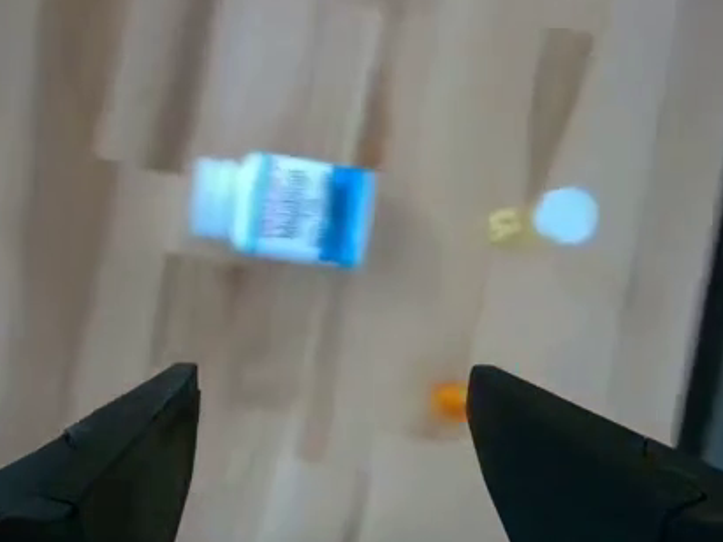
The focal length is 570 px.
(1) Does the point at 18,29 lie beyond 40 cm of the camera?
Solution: no
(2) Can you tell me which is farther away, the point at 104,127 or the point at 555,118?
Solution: the point at 555,118
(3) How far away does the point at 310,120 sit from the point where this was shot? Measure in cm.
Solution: 30.8 cm
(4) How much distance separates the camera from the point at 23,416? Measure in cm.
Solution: 26.6 cm
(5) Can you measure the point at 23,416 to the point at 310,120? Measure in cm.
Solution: 21.4 cm
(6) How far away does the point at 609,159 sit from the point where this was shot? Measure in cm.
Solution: 35.4 cm
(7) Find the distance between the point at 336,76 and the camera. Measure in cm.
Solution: 31.2 cm
